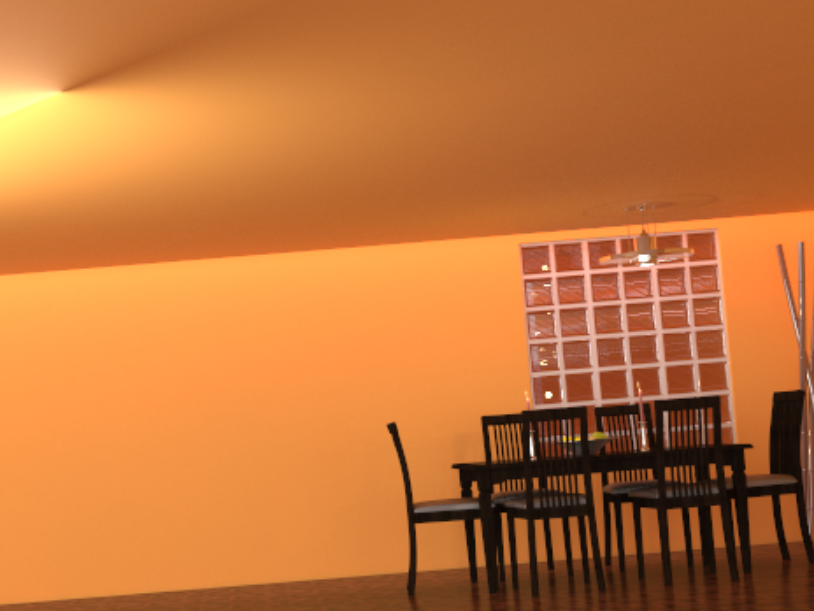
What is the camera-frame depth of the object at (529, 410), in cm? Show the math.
Edges: (528, 388), (530, 458)
True size across the line of sight ≈ 32.5 cm
Apparent size = √((530 - 528)² + (458 - 388)²) = 70 px
Focal length ≈ 1560 px
Depth = focal length × true size / apparent size = 1560 × 32.5 / 70 = 724.3 cm
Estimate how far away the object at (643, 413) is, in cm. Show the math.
Edges: (640, 384), (647, 451)
True size across the line of sight ≈ 31.5 cm
Apparent size = √((647 - 640)² + (451 - 384)²) = 67 px
Depth = focal length × true size / apparent size = 1560 × 31.5 / 67 = 733.4 cm
